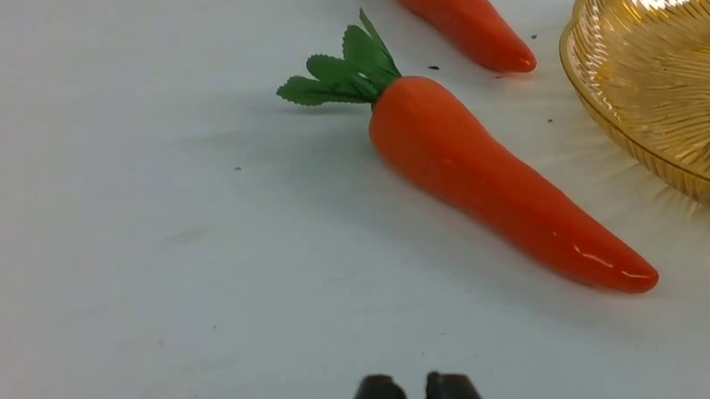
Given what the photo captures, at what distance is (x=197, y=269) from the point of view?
12.93 inches

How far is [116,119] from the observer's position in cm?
42.6

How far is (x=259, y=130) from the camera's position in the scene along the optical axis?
40.3cm

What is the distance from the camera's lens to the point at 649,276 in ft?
0.914

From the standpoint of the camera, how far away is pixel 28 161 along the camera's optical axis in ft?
1.325

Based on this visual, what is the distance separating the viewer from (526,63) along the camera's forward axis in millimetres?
408

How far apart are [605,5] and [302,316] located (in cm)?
22.7

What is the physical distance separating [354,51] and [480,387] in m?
0.182

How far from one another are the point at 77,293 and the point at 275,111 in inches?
5.56

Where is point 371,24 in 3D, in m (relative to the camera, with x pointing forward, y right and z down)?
(0.476, 0.010, -0.103)

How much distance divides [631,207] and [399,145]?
101 millimetres

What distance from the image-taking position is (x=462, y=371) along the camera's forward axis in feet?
0.894

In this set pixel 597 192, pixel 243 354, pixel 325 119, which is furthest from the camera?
pixel 325 119

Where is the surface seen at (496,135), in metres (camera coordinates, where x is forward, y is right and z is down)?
(0.378, 0.067, -0.030)

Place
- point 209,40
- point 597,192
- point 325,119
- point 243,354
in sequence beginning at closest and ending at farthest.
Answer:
point 243,354 < point 597,192 < point 325,119 < point 209,40

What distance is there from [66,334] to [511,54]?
9.79 inches

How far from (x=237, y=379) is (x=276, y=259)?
61 millimetres

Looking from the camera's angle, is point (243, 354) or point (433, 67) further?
point (433, 67)

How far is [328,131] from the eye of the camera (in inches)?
15.59

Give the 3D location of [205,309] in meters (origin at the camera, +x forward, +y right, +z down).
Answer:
(0.311, -0.058, 0.042)

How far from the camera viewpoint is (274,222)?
34.6 centimetres

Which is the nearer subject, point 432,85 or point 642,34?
point 432,85
